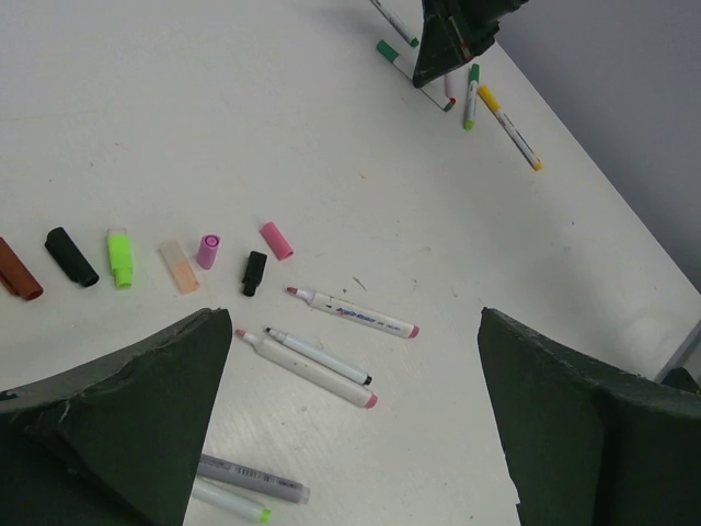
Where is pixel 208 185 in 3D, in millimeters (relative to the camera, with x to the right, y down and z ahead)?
(-114, -66, 344)

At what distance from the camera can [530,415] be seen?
0.342ft

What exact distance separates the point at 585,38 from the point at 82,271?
71.6 centimetres

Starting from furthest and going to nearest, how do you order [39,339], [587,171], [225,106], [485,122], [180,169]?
[587,171] → [485,122] → [225,106] → [180,169] → [39,339]

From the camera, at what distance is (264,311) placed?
1.030ft

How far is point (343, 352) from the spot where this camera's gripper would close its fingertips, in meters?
0.182

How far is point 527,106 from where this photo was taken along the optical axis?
0.630m

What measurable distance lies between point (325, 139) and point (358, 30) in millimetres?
211

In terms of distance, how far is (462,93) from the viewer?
0.569 m

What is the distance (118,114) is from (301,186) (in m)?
0.156

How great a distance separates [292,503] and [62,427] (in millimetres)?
231

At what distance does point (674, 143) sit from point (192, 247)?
64.8 cm

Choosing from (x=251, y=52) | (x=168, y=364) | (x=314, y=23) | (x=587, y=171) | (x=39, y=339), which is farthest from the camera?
(x=587, y=171)

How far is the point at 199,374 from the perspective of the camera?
12.4 cm

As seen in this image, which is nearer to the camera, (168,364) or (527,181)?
(168,364)

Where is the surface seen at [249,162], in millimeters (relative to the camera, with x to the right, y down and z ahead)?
(-88, -91, 372)

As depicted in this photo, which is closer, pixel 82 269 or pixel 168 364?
pixel 168 364

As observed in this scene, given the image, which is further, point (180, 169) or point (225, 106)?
point (225, 106)

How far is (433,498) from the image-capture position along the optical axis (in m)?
0.302

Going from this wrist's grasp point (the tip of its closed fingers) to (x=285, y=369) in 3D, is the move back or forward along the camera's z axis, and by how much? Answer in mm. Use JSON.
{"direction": "forward", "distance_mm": 152}

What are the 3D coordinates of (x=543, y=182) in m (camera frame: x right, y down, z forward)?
(0.250, -0.110, 0.553)

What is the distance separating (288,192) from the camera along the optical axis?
375 millimetres

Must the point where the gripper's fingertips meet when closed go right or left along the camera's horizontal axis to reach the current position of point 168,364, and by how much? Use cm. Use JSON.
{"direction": "left", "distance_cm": 4.4}

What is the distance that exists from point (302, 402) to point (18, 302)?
185 mm

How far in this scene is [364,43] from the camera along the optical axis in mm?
531

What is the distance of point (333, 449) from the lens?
289mm

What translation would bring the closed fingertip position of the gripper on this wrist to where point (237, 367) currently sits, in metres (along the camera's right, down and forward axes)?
(-0.076, 0.049, 0.138)
